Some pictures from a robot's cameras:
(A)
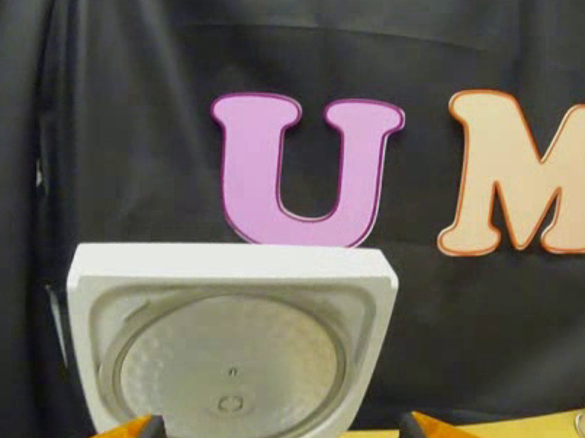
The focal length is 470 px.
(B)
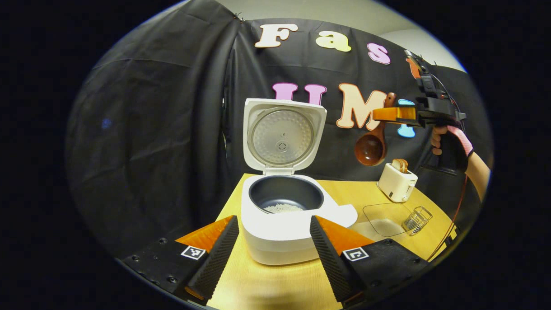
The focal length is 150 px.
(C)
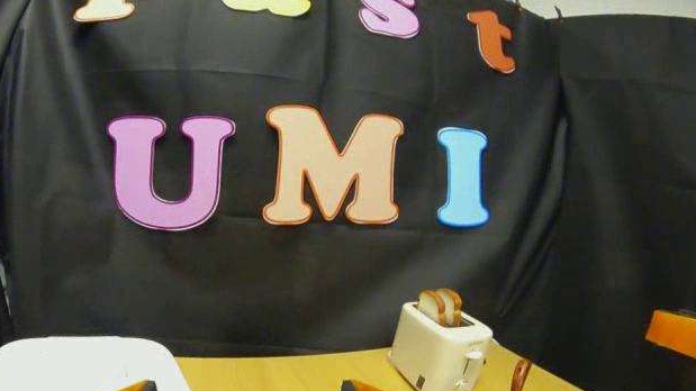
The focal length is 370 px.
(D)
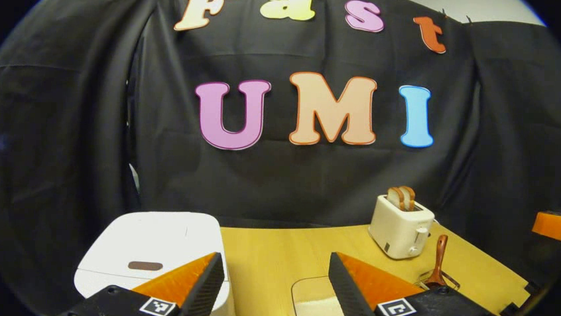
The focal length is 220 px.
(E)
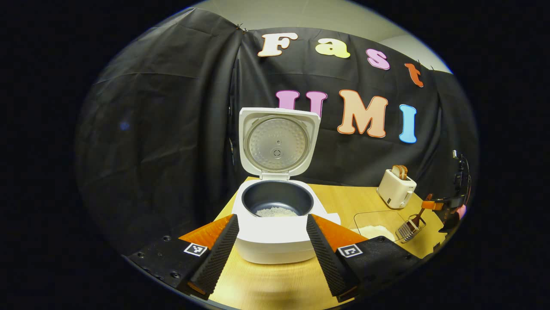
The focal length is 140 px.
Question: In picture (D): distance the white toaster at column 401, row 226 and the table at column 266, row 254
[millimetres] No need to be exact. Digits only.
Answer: 379

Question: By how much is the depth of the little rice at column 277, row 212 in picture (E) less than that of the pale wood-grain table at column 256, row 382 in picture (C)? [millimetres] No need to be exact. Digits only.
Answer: 153

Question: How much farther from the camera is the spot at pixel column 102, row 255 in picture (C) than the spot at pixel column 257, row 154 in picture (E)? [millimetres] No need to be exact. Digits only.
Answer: 231

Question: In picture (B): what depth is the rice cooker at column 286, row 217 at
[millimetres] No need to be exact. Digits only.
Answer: 219

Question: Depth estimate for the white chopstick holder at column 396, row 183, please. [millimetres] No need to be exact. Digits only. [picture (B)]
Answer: 487

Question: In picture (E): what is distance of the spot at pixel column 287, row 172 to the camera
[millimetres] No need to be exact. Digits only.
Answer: 448

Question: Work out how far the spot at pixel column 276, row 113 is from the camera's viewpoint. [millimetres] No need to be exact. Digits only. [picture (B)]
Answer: 361

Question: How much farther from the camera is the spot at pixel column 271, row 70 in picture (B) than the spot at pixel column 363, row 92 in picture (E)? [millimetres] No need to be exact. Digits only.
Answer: 129

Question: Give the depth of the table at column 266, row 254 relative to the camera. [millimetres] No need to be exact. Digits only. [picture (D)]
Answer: 537

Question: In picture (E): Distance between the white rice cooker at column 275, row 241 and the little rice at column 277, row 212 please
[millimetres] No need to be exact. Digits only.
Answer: 247

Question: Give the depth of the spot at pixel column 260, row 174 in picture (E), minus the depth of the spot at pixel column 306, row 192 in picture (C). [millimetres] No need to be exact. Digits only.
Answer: -362

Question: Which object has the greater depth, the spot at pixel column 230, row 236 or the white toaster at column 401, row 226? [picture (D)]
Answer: spot at pixel column 230, row 236

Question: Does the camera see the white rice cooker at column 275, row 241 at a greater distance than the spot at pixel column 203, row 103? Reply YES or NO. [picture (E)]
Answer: NO

